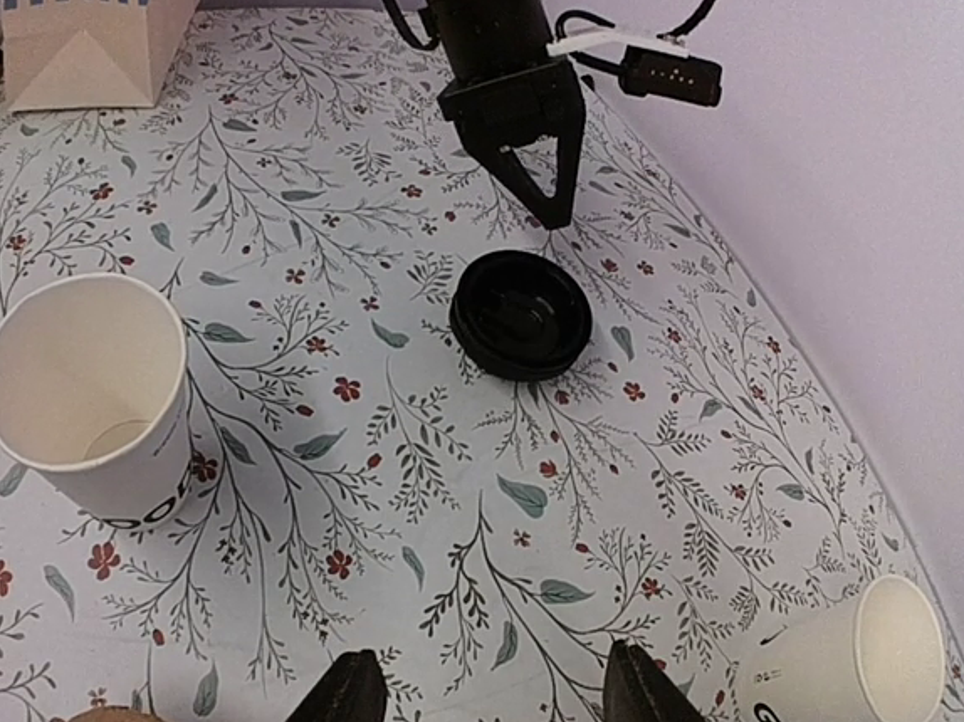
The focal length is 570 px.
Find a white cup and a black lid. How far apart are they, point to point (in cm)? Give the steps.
White cup: at (859, 670), depth ≈ 20.5 cm
Black lid: at (519, 311), depth ≈ 37.9 cm
Gap across the image ≈ 23.8 cm
Depth gap = 37.9 - 20.5 = 17.4 cm
Straight-line distance = √(gap across the image² + depth gap²) = √(23.8² + 17.4²) = 29.5 cm
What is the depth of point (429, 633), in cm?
26.9
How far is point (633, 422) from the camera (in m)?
0.39
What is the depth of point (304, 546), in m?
0.27
